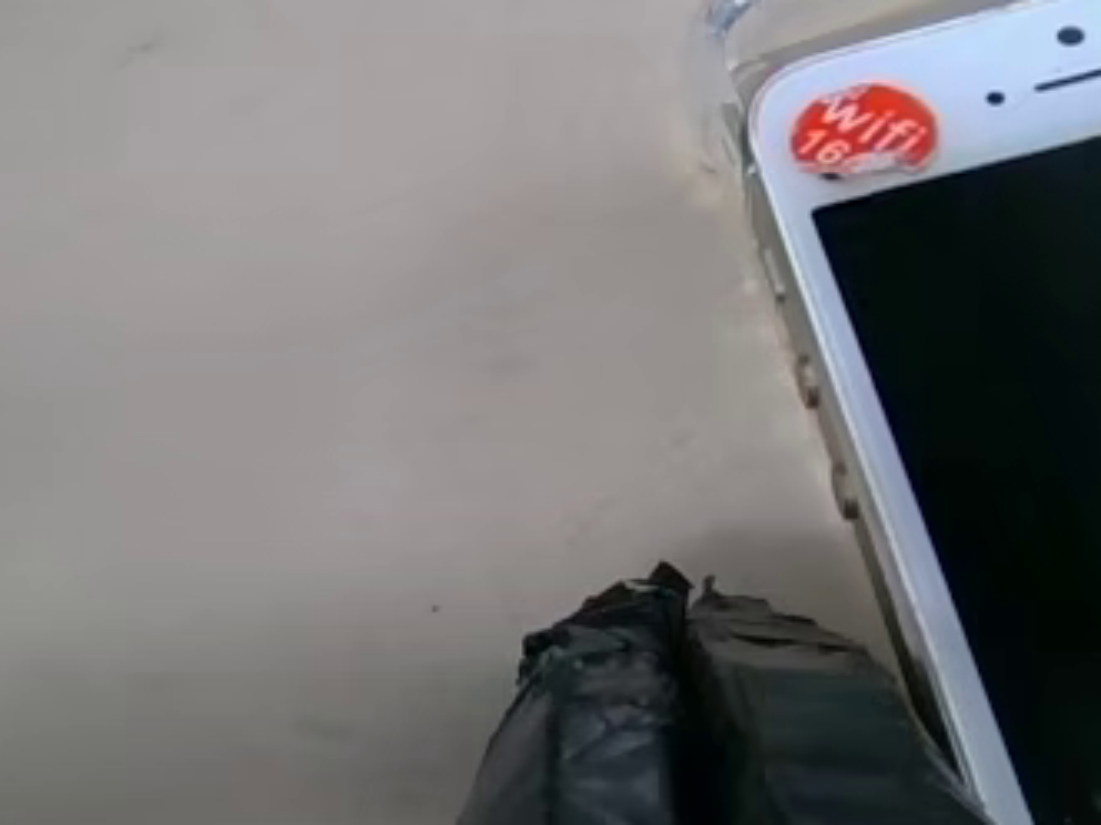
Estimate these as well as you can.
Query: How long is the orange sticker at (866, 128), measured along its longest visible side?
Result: About 1.2 centimeters, I think.
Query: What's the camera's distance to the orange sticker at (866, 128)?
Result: 11.4 centimeters or so.
